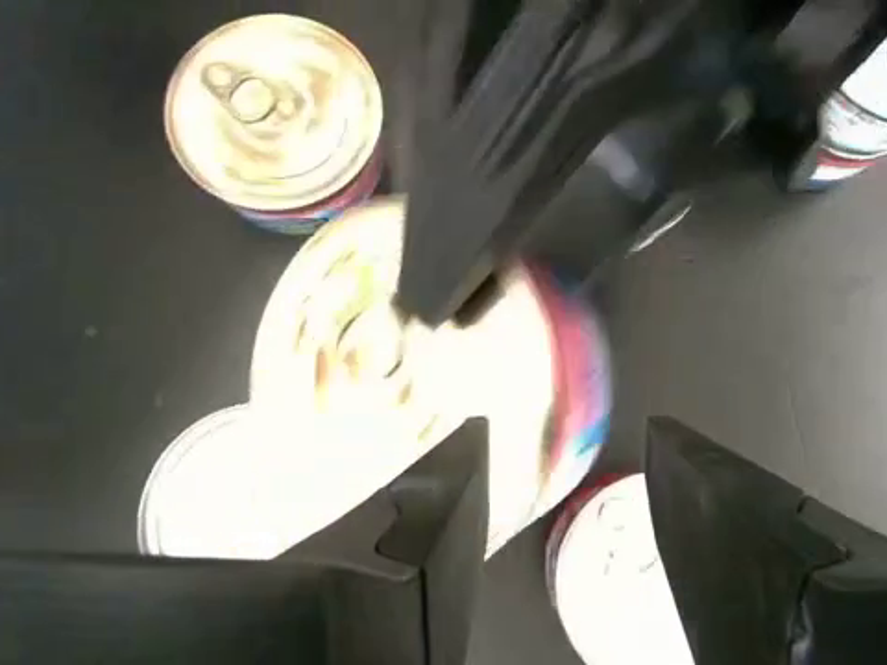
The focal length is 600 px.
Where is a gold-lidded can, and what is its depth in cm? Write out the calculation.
Position in the image: (272, 108)
Edge pixels: (165, 124), (381, 124)
Size in the image = 381 − 165 = 216 px
True size ≈ 8.4 cm
Distance from the camera = focal length × true size / size in the image = 600 × 8.4 / 216 = 23.3 cm
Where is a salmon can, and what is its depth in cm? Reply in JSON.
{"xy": [374, 375], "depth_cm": 13.4}
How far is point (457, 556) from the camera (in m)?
0.08
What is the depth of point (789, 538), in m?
0.06
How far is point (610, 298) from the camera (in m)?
0.29
